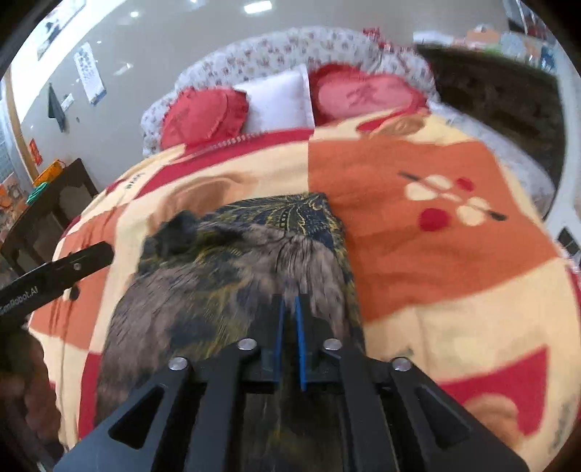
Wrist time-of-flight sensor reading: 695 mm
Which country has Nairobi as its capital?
Kenya
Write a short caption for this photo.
A robot gripper reaches toward dark patterned fabric lying on a colorful bedspread.
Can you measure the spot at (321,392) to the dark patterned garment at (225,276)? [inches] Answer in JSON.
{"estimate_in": 4.6}
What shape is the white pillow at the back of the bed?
The white pillow is roughly rectangular.
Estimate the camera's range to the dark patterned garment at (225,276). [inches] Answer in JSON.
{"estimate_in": 6.4}
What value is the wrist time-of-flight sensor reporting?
The wrist time-of-flight sensor reports 695 mm.
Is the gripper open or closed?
Nearly closed
